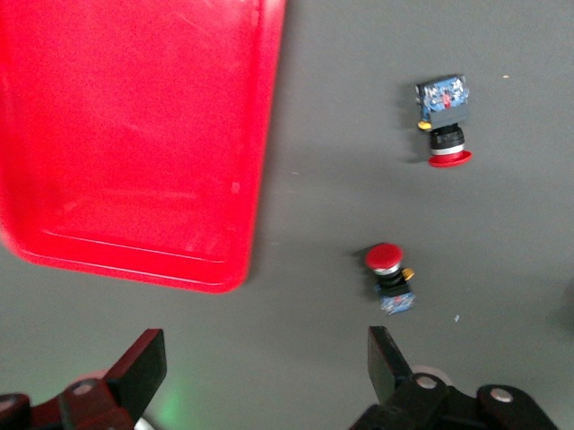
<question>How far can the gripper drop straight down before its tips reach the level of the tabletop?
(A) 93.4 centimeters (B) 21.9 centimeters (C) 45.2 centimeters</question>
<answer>B</answer>
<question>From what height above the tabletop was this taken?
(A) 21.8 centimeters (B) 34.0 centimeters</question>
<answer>B</answer>
